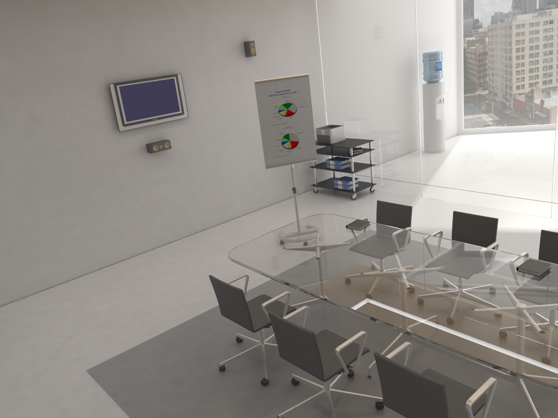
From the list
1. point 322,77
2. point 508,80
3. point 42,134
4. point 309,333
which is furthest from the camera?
point 322,77

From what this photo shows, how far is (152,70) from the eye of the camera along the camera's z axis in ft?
21.3

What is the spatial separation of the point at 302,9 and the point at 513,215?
14.6 ft

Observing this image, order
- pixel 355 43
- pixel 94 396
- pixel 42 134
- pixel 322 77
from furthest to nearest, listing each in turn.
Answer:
pixel 322 77 → pixel 355 43 → pixel 42 134 → pixel 94 396

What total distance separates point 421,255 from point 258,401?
66.8 inches

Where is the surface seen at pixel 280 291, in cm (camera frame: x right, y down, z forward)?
(1, 87, 526)

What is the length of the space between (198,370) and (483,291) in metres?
2.30

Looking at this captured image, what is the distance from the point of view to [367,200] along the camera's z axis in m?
7.81

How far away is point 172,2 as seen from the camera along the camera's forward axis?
6.52 meters

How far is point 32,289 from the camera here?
596 cm

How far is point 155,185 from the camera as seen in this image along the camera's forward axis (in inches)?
267

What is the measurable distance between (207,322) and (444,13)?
493cm

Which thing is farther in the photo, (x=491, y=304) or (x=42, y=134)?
(x=42, y=134)

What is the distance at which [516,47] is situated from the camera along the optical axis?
599 cm

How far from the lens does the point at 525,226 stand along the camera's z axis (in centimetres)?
614

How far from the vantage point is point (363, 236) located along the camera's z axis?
4542 millimetres

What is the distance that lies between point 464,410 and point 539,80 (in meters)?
4.58

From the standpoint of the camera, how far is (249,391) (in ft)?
12.5

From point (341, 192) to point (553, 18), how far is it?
3.90 metres

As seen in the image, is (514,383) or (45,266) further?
(45,266)

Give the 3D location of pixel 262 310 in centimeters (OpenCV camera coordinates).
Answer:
(-12, 76, 374)

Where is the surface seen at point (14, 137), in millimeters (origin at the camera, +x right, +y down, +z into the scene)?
(-2926, -788, 5569)

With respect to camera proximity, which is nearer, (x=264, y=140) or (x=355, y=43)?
(x=264, y=140)
